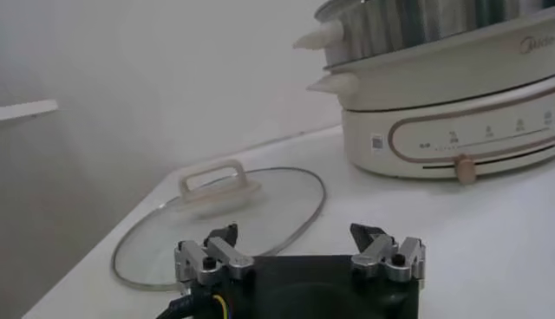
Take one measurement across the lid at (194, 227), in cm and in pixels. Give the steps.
Actual size ≈ 29.2 cm
Opposite edges: (112, 256), (322, 182)
Apparent size = √((322 - 112)² + (256 - 182)²) = 223 px
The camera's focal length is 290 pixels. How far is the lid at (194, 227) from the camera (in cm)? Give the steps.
Distance = focal length × actual size / apparent size = 290 × 29.2 / 223 = 38.0 cm
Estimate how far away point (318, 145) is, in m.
0.59
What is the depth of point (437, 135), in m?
0.29
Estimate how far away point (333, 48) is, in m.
0.35
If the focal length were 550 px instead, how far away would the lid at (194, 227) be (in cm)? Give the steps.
Distance = focal length × actual size / apparent size = 550 × 29.2 / 223 = 72.0 cm
